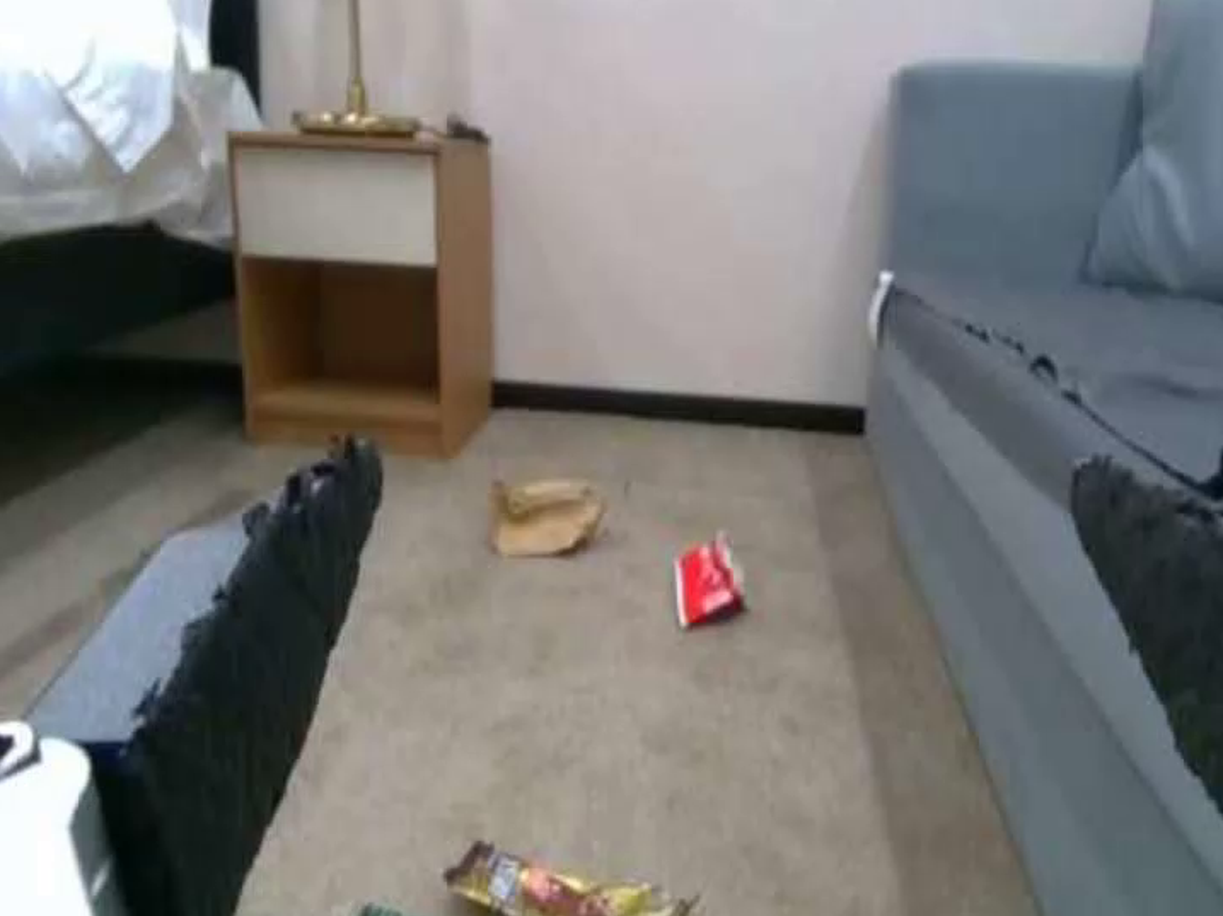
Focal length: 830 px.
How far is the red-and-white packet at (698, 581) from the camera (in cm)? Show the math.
Actual span ≈ 9.4 cm
Endpoints: (676, 588), (740, 571)
Apparent span = √((740 - 676)² + (588 - 571)²) = 66 px
Depth = focal length · actual span / apparent span = 830 · 9.4 / 66 = 118.2 cm
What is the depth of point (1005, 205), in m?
1.523
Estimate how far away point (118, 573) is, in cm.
110.9
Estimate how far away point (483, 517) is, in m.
1.345
